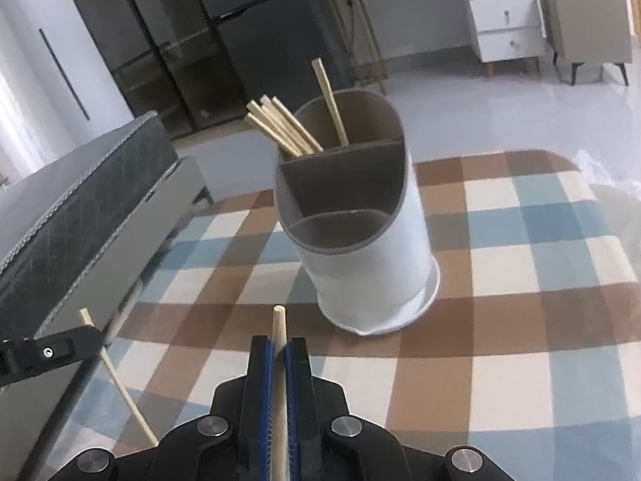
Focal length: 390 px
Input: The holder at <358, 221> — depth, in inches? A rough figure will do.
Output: around 11 in
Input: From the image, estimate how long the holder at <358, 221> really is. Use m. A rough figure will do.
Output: around 0.21 m
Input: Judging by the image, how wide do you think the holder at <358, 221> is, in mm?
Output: around 108 mm
